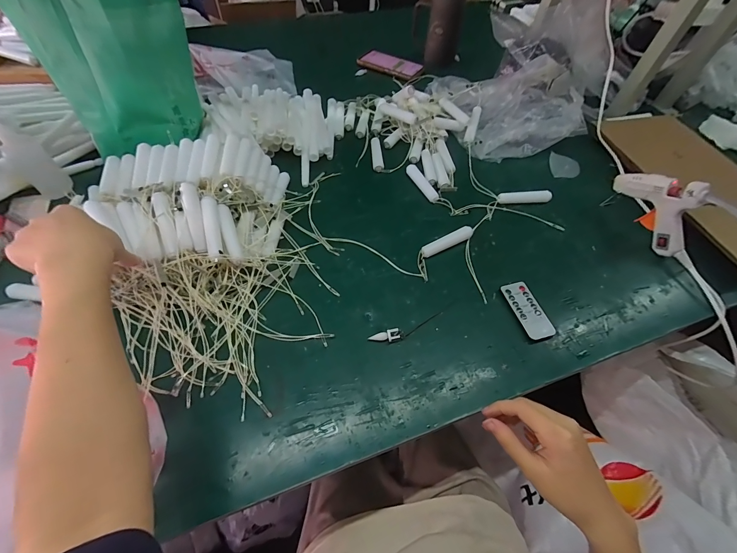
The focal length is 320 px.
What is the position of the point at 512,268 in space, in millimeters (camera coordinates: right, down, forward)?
(220, -12, 484)

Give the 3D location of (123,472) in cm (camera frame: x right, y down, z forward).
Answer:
(-16.7, 13.3, 21.6)

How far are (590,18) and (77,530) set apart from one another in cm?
107.4

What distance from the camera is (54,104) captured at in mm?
596

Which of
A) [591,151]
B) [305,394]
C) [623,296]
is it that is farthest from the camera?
[591,151]

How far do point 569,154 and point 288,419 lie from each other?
28.25 inches

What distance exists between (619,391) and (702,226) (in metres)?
0.323

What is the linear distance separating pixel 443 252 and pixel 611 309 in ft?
0.801

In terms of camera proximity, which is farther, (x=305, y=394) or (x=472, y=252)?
(x=472, y=252)

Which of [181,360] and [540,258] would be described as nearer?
[181,360]

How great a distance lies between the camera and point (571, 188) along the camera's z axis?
23.02 inches

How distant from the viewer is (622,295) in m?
0.462

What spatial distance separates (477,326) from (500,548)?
1.074 feet

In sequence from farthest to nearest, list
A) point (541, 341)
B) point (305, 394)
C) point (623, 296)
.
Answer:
1. point (623, 296)
2. point (541, 341)
3. point (305, 394)

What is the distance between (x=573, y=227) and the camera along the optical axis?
52.6 cm

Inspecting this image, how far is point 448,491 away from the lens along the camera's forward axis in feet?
1.730

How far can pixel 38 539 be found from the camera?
0.601ft

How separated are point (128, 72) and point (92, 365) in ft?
1.485

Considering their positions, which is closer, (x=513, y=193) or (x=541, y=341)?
(x=541, y=341)

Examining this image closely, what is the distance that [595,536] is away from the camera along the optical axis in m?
0.268

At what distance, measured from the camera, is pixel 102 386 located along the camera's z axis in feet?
0.768

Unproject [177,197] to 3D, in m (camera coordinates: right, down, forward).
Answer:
(-0.247, -0.102, 0.410)

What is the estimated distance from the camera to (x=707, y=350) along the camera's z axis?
54.9 centimetres
